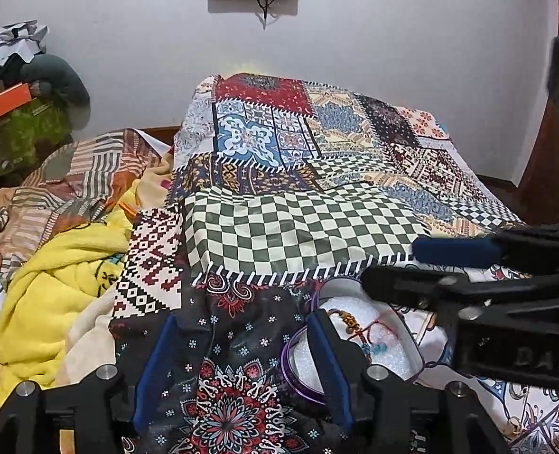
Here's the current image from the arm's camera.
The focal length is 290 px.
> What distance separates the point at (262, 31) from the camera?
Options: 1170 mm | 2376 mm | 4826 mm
1170 mm
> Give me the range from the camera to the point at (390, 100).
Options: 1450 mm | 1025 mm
1450 mm
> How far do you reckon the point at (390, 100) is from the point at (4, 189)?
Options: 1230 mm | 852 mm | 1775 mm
1775 mm
